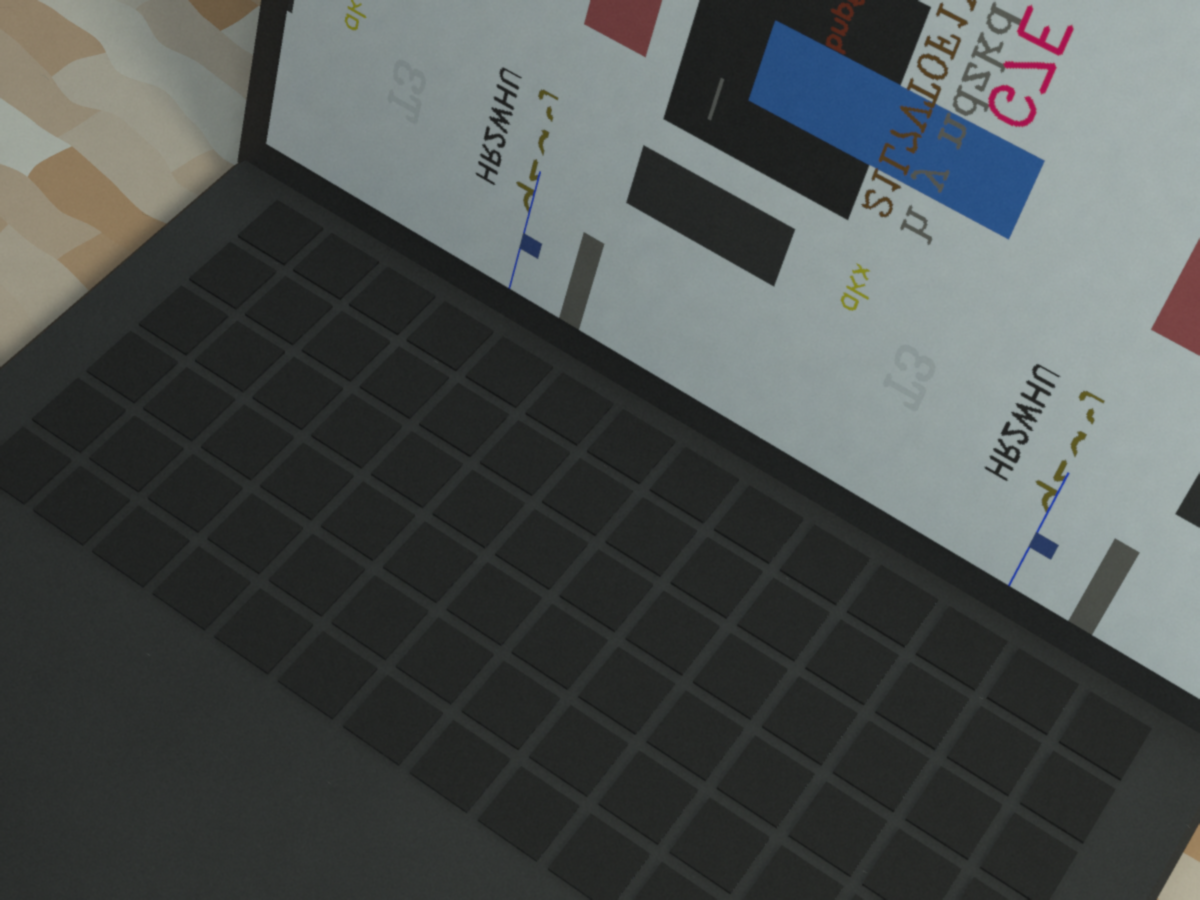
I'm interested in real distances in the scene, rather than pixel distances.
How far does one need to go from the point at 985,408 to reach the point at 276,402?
17.4cm

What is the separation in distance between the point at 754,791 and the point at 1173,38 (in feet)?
0.600

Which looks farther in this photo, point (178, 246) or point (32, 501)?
point (178, 246)

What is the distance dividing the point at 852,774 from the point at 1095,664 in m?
0.067

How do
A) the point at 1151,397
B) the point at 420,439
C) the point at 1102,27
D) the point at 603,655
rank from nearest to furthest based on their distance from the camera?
the point at 1102,27
the point at 1151,397
the point at 603,655
the point at 420,439

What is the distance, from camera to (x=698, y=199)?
1.497 ft

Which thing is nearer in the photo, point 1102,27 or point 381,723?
point 1102,27

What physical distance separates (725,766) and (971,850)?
5.7 centimetres

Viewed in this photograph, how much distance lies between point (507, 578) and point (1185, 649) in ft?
0.515

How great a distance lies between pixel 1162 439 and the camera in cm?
41.9

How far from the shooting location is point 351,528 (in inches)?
18.29

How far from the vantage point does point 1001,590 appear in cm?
46.0

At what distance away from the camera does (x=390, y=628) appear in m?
0.450

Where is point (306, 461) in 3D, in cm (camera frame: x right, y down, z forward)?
(-7.2, 0.3, 47.5)

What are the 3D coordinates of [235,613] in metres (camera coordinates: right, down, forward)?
(-0.085, 0.038, 0.449)

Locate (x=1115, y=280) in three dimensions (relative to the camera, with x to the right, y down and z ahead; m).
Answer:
(0.109, -0.036, 0.409)

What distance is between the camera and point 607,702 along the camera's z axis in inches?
17.41

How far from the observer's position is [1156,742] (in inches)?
17.58

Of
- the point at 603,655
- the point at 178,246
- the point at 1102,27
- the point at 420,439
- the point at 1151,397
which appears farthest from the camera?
the point at 178,246

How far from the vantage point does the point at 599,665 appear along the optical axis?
449 millimetres

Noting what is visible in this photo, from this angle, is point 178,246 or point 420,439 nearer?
point 420,439

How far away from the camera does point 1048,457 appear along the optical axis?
1.432 feet

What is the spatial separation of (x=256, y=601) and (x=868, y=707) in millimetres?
144
